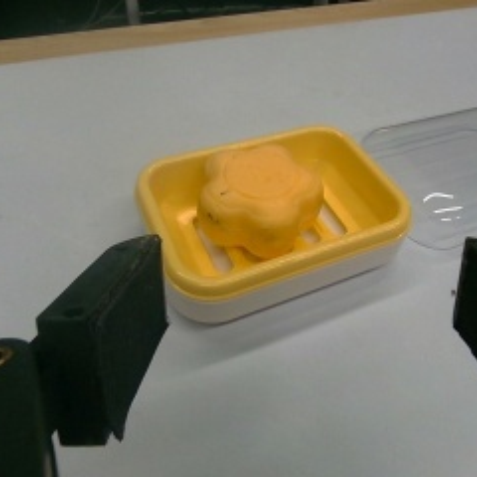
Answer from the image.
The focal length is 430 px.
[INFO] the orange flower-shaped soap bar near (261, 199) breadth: 5.9 cm
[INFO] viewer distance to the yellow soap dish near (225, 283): 18.4 cm
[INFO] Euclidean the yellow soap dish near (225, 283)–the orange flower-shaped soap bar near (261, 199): 4.5 cm
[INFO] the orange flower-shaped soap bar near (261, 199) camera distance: 20.4 cm
